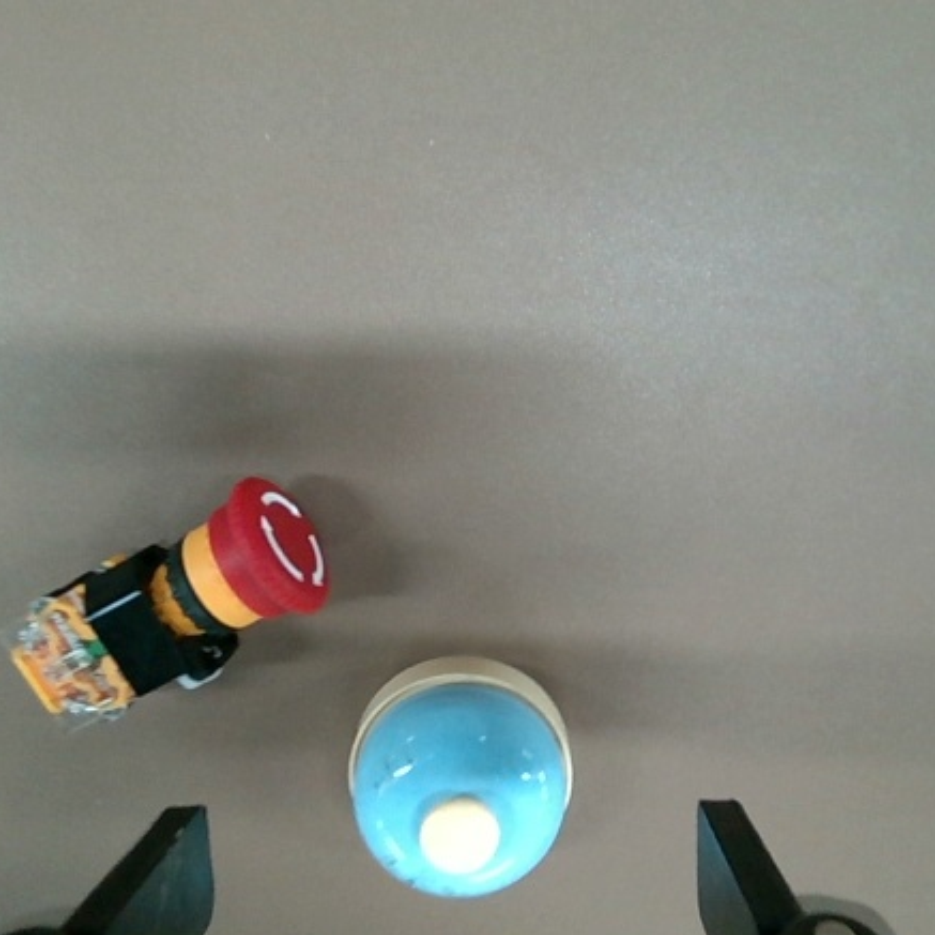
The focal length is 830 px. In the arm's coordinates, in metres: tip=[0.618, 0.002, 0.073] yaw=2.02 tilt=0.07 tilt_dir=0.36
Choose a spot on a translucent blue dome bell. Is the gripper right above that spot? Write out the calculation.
Translucent blue dome bell: at (463, 743)
Going straight down, the gripper lands at: (466, 701)
Gap right in the picture ≈ -0.001 m
Gap up in the picture ≈ -0.009 m
Picture right, in the arm's axes = (cos(yaw), sin(yaw)) = (cos(2.02), sin(2.02)) = (-0.434, 0.901)
Picture up, in the arm's axes = (-sin(yaw), cos(yaw)) = (-0.901, -0.434)
Move = gap right * picture right + gap up * picture up = -0.001 * (-0.434, 0.901) + (-0.009) * (-0.901, -0.434) = (0.009, 0.003) m
Target = tip + move = (0.618, 0.002) + (0.009, 0.003) = (0.627, 0.005) m
Length of the move = sqrt(0.009^2 + 0.003^2) = 0.009 m
Lined up (within 0.02 m)? 0.009 < 0.02, so yes
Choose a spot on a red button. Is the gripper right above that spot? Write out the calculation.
Red button: at (268, 550)
Going straight down, the gripper lands at: (466, 701)
Gap right in the picture ≈ -0.047 m
Gap up in the picture ≈ 0.044 m
Picture right, in the arm's axes = (cos(yaw), sin(yaw)) = (cos(2.02), sin(2.02)) = (-0.434, 0.901)
Picture up, in the arm's axes = (-sin(yaw), cos(yaw)) = (-0.901, -0.434)
Move = gap right * picture right + gap up * picture up = -0.047 * (-0.434, 0.901) + 0.044 * (-0.901, -0.434) = (-0.019, -0.061) m
Target = tip + move = (0.618, 0.002) + (-0.019, -0.061) = (0.599, -0.059) m
Length of the move = sqrt((-0.019)^2 + (-0.061)^2) = 0.064 m
Lined up (within 0.02 m)? 0.064 >= 0.02, so no
